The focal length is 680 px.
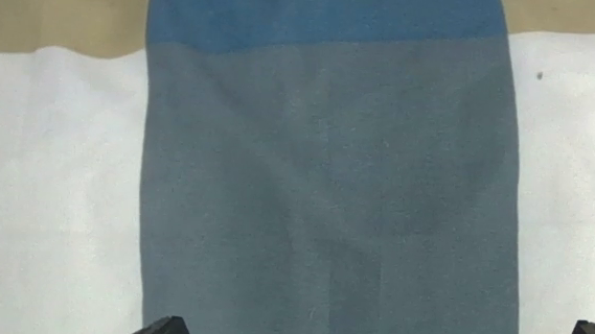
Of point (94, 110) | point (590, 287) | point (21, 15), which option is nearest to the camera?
point (590, 287)

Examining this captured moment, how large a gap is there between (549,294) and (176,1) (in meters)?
0.213

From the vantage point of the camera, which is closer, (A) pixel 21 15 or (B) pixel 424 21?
(B) pixel 424 21

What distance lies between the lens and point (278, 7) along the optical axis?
319mm

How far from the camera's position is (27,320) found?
0.970 feet

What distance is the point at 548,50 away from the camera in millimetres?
301

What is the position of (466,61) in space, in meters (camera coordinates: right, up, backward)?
(0.076, 0.047, -0.302)

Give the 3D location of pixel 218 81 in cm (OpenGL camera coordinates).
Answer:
(-3.3, 3.6, -30.7)

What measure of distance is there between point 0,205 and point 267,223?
114 mm

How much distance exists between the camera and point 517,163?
290mm

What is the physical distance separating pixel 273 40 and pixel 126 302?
0.429 feet

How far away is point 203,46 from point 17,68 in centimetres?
8.3

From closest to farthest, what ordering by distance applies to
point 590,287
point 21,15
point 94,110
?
point 590,287 < point 94,110 < point 21,15

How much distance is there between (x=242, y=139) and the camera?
299mm

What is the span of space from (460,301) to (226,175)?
11.4 cm

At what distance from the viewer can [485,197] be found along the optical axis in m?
0.289

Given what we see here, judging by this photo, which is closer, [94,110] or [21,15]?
[94,110]

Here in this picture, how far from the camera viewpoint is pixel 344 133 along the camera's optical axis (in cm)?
29.8

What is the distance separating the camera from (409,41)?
1.010ft

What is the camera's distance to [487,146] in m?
0.292

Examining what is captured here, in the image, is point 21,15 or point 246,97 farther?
point 21,15

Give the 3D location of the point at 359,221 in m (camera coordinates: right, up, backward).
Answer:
(0.027, -0.024, -0.290)

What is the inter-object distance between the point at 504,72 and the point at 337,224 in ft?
0.330
